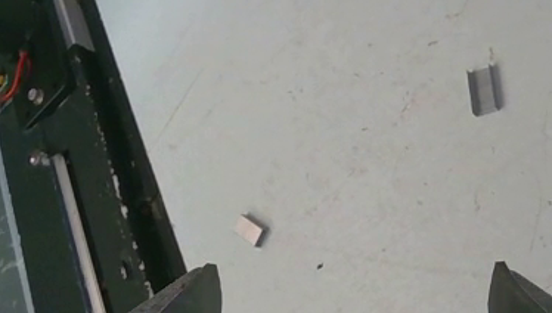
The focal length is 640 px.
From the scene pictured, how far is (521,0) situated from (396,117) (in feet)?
0.304

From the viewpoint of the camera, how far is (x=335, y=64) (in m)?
0.403

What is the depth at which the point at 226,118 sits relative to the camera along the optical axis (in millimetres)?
451

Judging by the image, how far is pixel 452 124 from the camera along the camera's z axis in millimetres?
342

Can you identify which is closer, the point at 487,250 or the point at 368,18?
the point at 487,250

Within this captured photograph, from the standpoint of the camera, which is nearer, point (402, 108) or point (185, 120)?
point (402, 108)

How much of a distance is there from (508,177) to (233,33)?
232 mm

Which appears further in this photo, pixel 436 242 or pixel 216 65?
pixel 216 65

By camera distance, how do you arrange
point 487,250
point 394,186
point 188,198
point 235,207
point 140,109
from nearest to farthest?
point 487,250
point 394,186
point 235,207
point 188,198
point 140,109

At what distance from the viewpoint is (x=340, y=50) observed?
1.322 feet

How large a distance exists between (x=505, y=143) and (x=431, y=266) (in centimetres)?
7.5

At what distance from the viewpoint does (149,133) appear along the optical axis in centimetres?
49.6

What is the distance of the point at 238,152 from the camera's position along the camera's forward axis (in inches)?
17.18

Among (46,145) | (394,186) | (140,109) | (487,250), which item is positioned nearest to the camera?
(487,250)

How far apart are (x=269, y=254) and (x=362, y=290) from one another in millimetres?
72

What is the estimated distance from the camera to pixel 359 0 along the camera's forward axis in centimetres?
40.4

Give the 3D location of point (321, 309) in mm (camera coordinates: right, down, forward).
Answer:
(27, 89, 365)

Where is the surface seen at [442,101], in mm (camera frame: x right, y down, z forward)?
(93, -31, 349)

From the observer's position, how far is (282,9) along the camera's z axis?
1.451ft

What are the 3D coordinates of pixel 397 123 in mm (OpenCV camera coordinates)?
(71, -19, 364)

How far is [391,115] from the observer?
14.47 inches

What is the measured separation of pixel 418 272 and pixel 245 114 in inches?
6.68

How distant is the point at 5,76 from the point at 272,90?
31.8cm
